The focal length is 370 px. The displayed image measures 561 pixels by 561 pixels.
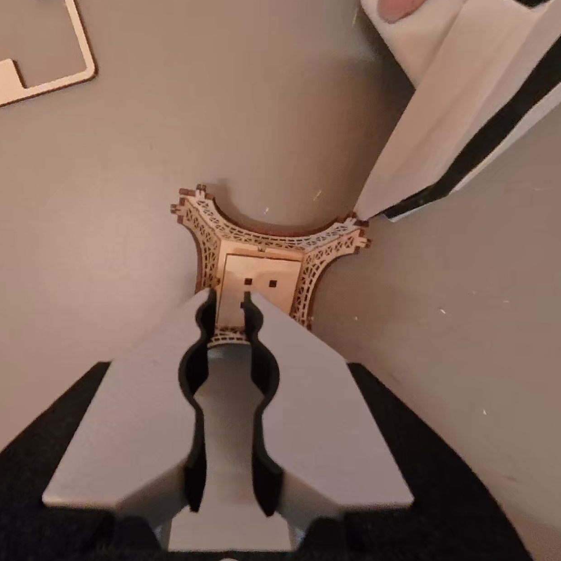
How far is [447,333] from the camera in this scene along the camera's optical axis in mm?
188

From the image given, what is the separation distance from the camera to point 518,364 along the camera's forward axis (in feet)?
0.648

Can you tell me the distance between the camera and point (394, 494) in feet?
0.210

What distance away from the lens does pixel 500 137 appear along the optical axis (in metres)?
0.138

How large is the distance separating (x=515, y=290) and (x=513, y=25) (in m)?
0.126

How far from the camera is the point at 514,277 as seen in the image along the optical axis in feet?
0.615

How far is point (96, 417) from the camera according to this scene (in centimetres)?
7.1

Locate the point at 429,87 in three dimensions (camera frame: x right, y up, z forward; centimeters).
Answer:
(3.7, 4.8, 11.0)

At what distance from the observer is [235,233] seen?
0.467ft

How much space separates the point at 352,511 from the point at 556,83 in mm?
137

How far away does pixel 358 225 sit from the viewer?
0.152 meters

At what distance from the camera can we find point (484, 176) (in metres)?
0.176

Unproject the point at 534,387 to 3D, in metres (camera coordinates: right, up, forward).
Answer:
(0.127, -0.059, 0.202)

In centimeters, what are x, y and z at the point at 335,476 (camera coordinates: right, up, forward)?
(1.0, -3.7, 6.6)
